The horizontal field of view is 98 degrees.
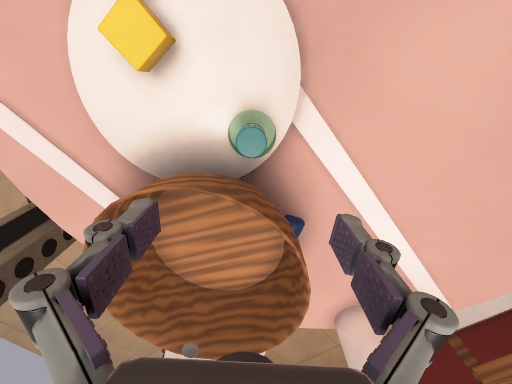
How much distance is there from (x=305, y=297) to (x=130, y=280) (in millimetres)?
275

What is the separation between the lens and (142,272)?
0.377 meters

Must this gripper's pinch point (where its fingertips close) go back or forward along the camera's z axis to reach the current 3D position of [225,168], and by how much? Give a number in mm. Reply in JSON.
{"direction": "forward", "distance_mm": 180}

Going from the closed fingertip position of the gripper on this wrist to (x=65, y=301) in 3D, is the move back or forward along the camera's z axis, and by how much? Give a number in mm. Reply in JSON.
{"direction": "back", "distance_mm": 70}

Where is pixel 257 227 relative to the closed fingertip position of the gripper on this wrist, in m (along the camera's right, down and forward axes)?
(0.008, 0.039, 0.223)

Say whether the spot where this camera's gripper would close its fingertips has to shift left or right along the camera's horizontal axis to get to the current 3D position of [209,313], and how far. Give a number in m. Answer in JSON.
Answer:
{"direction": "left", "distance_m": 0.078}

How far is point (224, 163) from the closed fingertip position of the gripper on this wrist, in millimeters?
187

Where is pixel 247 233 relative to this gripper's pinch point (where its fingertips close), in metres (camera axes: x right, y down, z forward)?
(-0.009, 0.050, 0.230)

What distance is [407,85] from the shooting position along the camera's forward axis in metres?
0.294

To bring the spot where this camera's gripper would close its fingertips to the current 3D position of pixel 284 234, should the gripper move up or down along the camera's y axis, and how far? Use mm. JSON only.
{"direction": "down", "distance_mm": 27}

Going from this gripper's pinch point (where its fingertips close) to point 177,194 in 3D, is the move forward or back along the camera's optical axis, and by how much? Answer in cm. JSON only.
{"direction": "forward", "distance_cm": 21.1}

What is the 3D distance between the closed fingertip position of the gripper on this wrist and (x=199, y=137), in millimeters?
195

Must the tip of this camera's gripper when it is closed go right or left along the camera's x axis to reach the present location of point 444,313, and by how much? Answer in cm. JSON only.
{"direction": "right", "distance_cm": 6.9}

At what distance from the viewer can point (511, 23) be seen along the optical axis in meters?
0.264

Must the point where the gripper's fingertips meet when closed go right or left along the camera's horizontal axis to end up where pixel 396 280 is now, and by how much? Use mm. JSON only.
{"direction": "right", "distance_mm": 62}

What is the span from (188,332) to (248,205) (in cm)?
28.1

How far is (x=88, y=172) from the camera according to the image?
0.345m

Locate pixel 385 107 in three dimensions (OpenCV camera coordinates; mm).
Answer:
(177, -115, 305)

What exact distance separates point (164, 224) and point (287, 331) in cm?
25.0

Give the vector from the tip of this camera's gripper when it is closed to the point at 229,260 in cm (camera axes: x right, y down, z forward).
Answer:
(-4.2, 10.3, 25.7)
